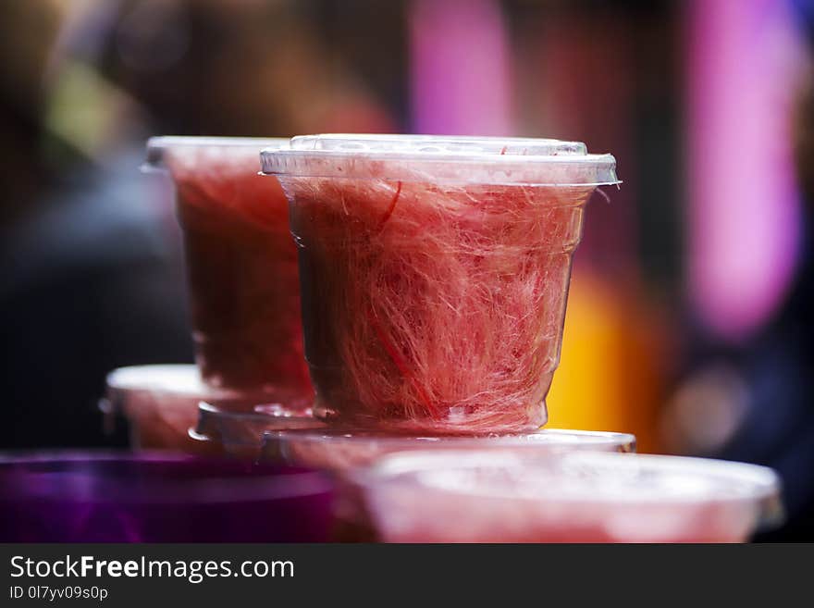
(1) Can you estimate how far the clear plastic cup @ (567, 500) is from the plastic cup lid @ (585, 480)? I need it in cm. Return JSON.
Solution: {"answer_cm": 2.7}
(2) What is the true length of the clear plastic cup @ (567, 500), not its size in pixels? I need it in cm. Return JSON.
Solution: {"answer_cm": 9.5}
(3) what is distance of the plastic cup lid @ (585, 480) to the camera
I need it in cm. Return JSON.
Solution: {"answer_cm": 40.8}
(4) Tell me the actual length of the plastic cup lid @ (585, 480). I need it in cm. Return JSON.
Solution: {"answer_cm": 9.8}
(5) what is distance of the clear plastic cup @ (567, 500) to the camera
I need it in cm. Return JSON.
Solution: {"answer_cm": 38.2}
